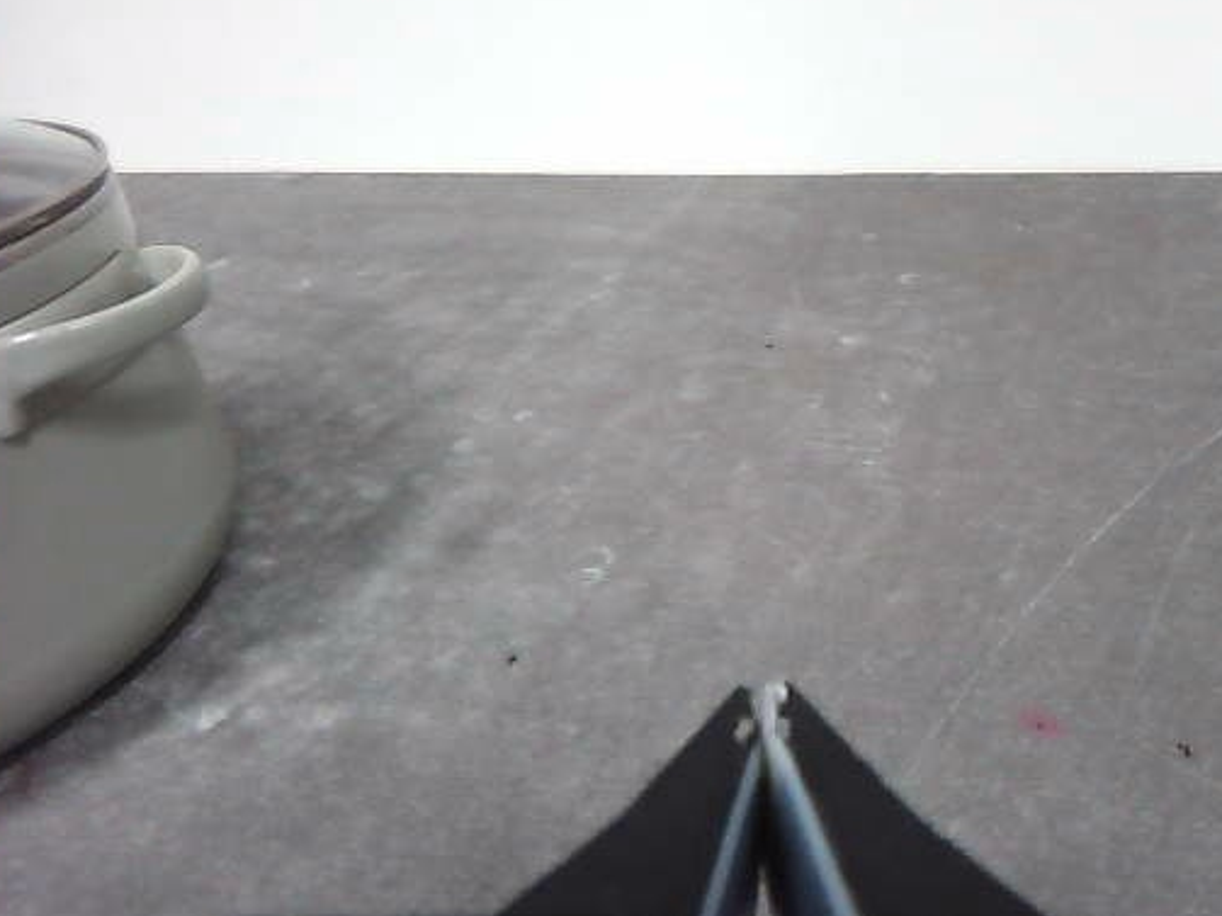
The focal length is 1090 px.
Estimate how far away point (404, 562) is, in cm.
38.6
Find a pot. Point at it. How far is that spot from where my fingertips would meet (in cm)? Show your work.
Where the fingertips would meet: at (764, 713), depth ≈ 13.4 cm
Pot: at (69, 479), depth ≈ 28.8 cm
Ahead = object depth - fingertip depth = 28.8 - 13.4 = 15.4 cm
Right of the fingertips ≈ -18.2 cm
Down from the fingertips ≈ -3.2 cm
Distance = sqrt(ahead^2 + right^2 + down^2) = sqrt(15.4^2 + (-18.2)^2 + (-3.2)^2) = 24.1 cm
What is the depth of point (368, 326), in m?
0.572
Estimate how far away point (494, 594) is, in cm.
36.7
